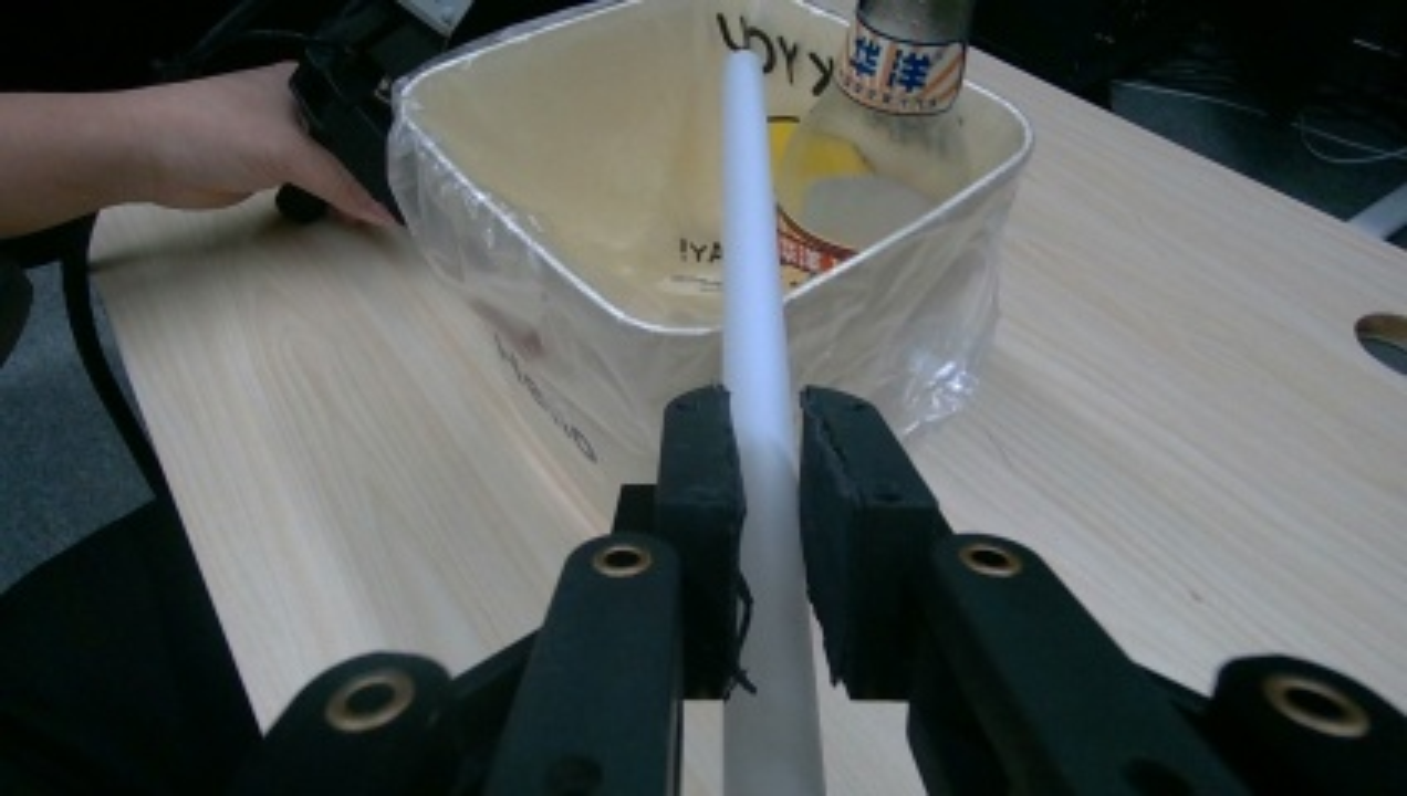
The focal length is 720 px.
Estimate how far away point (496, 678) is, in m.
0.067
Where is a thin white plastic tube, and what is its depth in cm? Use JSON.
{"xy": [784, 704], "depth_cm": 8.5}
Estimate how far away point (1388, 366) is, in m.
0.372
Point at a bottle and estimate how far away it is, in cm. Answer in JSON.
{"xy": [871, 167], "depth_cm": 21.3}
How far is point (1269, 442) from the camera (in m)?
0.325
